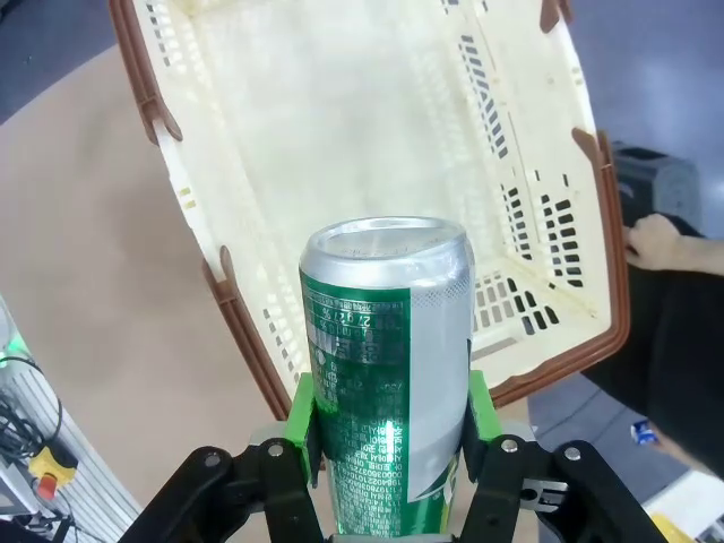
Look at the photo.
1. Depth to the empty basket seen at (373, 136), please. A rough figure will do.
~39 centimetres
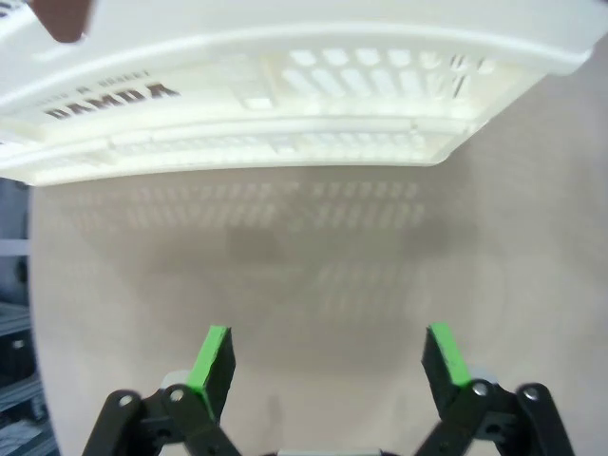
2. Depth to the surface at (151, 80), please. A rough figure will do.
~12 centimetres
